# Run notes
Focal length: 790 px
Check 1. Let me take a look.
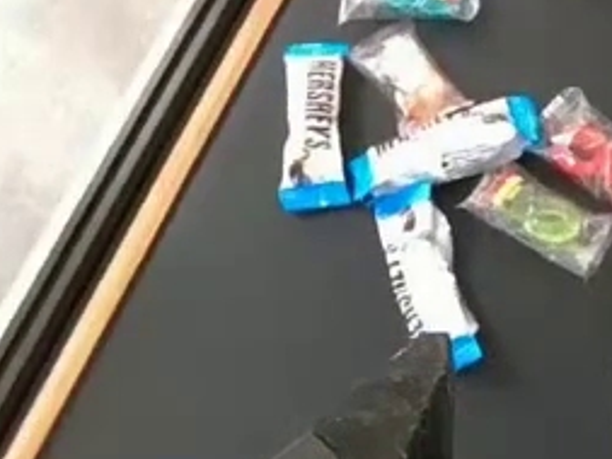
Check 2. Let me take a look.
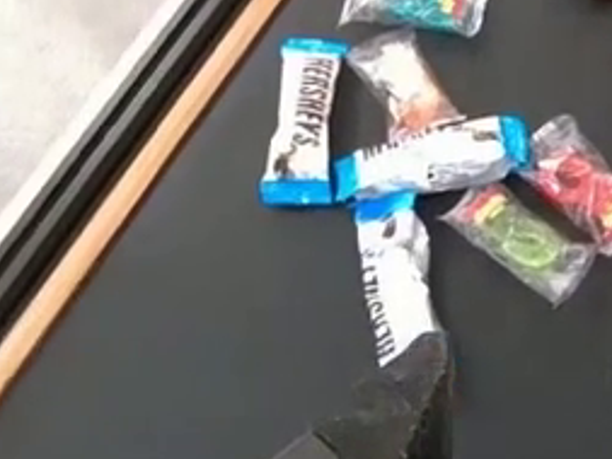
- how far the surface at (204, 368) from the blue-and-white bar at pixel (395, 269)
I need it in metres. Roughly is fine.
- About 0.10 m
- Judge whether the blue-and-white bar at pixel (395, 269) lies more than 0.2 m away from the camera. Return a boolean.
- True
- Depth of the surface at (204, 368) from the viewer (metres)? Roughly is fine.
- About 0.37 m
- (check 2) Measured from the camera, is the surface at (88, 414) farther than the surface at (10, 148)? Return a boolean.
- False
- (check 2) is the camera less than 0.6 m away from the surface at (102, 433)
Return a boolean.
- True
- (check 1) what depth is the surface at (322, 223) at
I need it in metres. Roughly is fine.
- About 0.39 m
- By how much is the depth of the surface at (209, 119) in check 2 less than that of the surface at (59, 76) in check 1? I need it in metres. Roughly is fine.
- 1.28 m
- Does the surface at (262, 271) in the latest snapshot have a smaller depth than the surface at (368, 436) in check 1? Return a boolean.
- False
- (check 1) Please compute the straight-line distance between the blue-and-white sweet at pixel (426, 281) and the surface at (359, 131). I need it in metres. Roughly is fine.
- About 0.09 m
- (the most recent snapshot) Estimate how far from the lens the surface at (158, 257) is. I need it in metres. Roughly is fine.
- About 0.40 m
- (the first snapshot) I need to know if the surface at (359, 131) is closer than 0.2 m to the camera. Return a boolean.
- False
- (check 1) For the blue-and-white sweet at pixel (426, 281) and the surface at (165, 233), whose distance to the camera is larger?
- The surface at (165, 233)
